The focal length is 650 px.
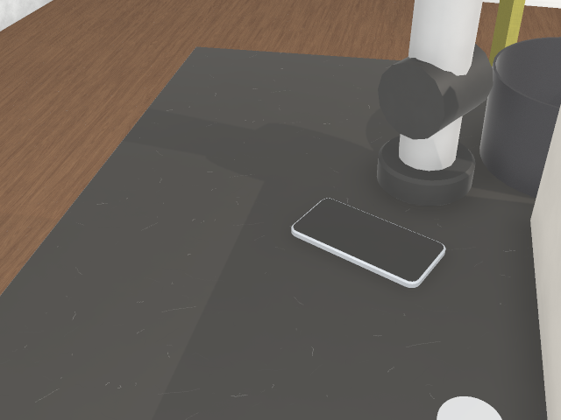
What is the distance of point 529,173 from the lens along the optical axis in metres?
0.720

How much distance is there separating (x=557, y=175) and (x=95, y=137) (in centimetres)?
222.1

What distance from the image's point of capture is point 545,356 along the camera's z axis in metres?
0.537

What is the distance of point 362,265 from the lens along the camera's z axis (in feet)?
2.111

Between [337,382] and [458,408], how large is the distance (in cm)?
24.2

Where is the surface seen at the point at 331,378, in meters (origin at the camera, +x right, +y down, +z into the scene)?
(0.043, 0.140, 0.540)

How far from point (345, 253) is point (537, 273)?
18.4 centimetres

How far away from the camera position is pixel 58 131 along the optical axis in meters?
2.607

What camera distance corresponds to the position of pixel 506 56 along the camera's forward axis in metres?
0.785

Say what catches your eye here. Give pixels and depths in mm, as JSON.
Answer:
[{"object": "phone", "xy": [370, 241], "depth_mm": 665}]

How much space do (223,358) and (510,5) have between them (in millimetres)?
2040

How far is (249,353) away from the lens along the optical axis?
56.4 centimetres

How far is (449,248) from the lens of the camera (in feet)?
2.183

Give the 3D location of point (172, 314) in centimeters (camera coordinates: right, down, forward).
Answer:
(-10.0, 9.7, 60.3)

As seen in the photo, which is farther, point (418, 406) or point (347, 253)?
point (347, 253)

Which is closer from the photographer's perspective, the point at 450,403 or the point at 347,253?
the point at 450,403

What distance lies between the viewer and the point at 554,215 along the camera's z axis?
57.6 cm
